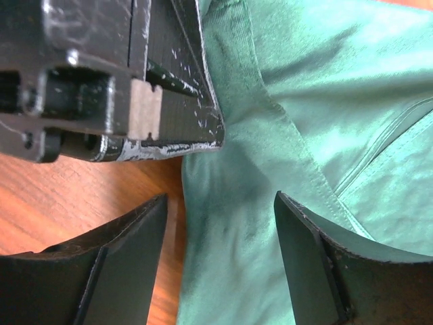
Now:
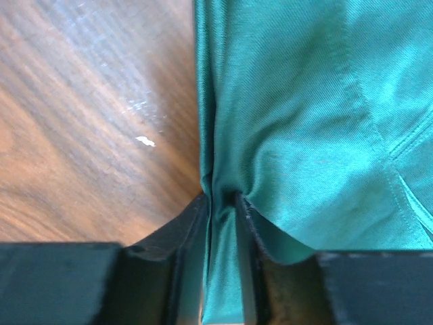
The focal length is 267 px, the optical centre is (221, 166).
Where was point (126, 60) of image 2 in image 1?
[69, 207]
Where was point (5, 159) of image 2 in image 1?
out of view
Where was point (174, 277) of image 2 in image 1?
on the gripper
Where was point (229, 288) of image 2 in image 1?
out of view
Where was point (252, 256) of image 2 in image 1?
on the gripper
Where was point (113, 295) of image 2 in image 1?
on the gripper
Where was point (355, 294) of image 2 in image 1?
on the gripper
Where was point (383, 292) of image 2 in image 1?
on the gripper
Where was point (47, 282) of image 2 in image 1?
on the gripper
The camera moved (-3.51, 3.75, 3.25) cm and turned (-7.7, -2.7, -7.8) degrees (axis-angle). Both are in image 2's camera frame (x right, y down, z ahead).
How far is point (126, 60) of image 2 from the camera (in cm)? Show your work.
Same point in image 1: (69, 207)
Lens distortion: small
Without the rotation = (69, 207) rotated by (7.7, 2.7, 7.8) degrees = (85, 151)
Shift in y = 151 - 60 = 91 px
Pixels from centre = 151 - 166 = -15 px
Depth = (focal length * move down - pixels from centre * move ahead) / shift = (267 * 3.75 - (-15) * 3.25) / 91 = (1001.25 - (-48.75)) / 91 = 1050 / 91 = 11.5 cm
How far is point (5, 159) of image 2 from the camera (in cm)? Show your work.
Same point in image 1: out of view, so can't triangulate
Estimated depth ≈ 13.0 cm
